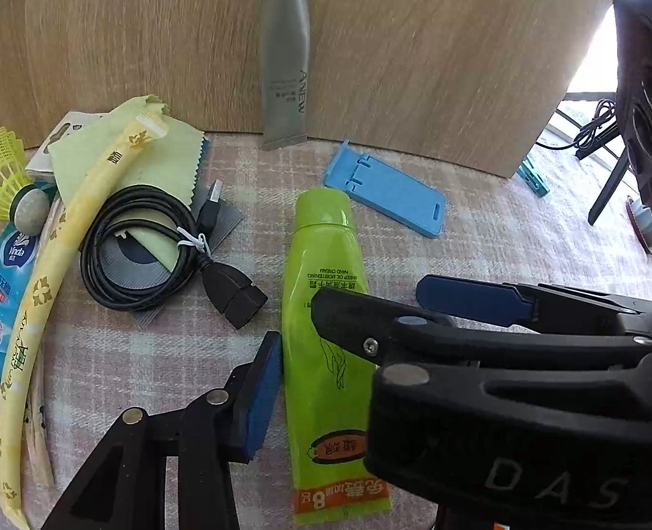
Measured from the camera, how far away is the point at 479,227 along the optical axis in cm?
18.4

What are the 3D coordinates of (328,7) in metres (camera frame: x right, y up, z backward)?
(0.000, 0.128, -0.106)

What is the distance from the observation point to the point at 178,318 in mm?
120

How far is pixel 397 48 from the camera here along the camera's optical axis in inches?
5.03

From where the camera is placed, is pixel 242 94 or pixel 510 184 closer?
pixel 242 94

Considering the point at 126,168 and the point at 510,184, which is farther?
the point at 510,184

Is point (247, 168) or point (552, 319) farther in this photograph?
point (247, 168)

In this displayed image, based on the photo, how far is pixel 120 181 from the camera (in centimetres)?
11.2

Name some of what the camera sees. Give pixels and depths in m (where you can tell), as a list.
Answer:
- wooden board (439, 30): 0.116 m
- black cable (144, 253)
- green hand-cream tube (323, 272): 0.119 m
- grey tube (284, 74): 0.131 m

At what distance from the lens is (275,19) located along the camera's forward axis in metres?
0.104

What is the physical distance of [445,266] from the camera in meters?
0.164

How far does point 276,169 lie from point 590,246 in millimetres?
323

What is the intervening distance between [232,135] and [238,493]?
19.3cm

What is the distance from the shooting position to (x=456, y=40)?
121 mm

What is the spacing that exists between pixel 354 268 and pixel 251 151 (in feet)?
0.326

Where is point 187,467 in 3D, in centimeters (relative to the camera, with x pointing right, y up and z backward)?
(-3.1, -4.5, -4.9)

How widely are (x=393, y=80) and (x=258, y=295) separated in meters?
0.139

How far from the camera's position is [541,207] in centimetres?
21.8
